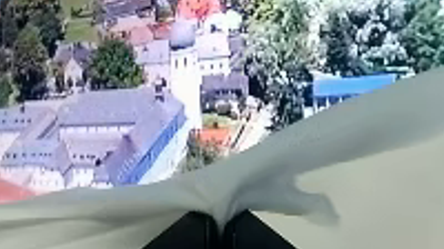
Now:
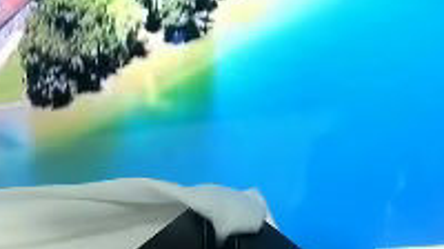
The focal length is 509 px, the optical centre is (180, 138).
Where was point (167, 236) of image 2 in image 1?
on the gripper
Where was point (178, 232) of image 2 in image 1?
on the gripper
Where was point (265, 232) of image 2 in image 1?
on the gripper
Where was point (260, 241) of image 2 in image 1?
on the gripper
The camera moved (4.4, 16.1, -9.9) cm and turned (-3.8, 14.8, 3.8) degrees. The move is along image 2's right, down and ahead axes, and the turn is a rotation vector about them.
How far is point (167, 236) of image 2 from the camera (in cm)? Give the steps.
In image 1: it moves with the camera, so can't triangulate
Depth: about 13.2 cm
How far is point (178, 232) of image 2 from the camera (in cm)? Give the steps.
In image 1: it moves with the camera, so can't triangulate
Depth: about 13.5 cm
